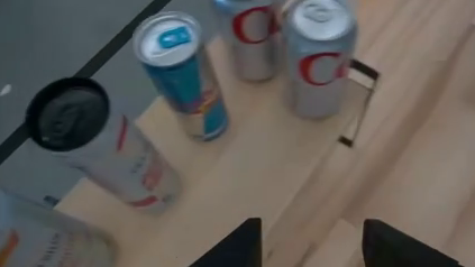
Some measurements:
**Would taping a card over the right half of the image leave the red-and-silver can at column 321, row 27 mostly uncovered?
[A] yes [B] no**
[B]

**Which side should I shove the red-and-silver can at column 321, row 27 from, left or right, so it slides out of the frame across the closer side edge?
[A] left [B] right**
[A]

